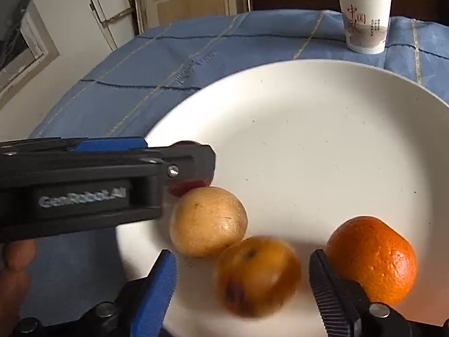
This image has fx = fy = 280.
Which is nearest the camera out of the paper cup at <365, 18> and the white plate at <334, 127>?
The white plate.
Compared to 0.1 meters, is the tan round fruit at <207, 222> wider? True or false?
False.
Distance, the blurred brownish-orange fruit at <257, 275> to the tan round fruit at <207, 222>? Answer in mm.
About 48 millimeters.
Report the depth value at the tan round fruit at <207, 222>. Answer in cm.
About 15.6 centimeters.
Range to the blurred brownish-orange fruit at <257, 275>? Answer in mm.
About 121 millimeters.
